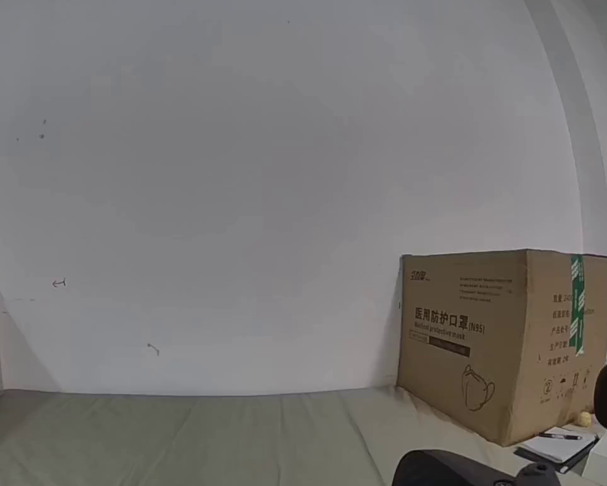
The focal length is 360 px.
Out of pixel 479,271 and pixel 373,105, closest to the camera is pixel 479,271.
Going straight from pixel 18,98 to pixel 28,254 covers 63.3cm.
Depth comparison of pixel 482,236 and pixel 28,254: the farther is pixel 482,236.
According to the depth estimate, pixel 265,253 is 123.6cm from the camera.
